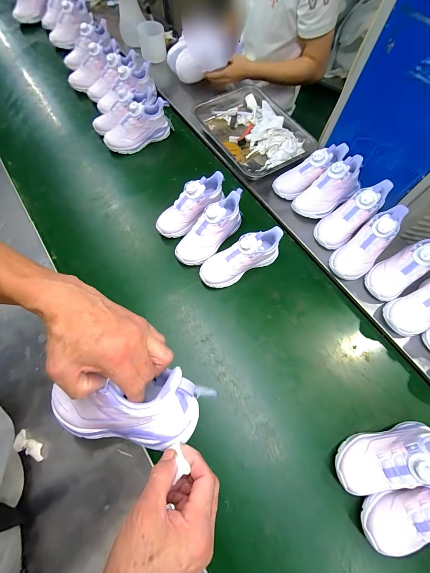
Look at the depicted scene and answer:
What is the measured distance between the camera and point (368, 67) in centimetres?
52.7

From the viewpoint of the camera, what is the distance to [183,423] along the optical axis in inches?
11.32

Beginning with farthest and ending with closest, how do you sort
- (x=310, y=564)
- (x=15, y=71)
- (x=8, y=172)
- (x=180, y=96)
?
(x=15, y=71) → (x=180, y=96) → (x=8, y=172) → (x=310, y=564)

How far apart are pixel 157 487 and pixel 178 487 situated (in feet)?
0.189

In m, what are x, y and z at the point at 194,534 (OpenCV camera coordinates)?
(-0.017, 0.207, 0.206)

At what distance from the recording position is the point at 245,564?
0.433m

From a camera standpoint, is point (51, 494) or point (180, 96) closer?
point (51, 494)

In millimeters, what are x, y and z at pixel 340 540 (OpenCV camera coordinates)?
(227, 460, 446)

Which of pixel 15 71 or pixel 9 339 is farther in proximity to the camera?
pixel 15 71

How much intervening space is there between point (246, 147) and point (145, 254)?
462mm

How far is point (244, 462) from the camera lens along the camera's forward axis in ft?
1.633

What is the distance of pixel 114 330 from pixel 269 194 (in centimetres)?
61.6

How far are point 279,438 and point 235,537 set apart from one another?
0.181 m

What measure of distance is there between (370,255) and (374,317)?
0.480 feet

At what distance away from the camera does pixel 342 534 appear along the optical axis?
1.477 ft

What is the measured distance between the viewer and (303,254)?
2.204 ft

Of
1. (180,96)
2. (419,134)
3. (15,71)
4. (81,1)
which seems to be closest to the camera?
(419,134)

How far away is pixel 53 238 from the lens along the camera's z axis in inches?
27.43

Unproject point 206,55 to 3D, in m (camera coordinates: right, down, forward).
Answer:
(-0.040, -1.033, 1.100)

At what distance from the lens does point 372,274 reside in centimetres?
59.1

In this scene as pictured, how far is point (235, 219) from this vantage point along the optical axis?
0.649m

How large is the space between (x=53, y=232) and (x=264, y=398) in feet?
2.351

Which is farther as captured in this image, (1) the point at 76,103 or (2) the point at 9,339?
(1) the point at 76,103
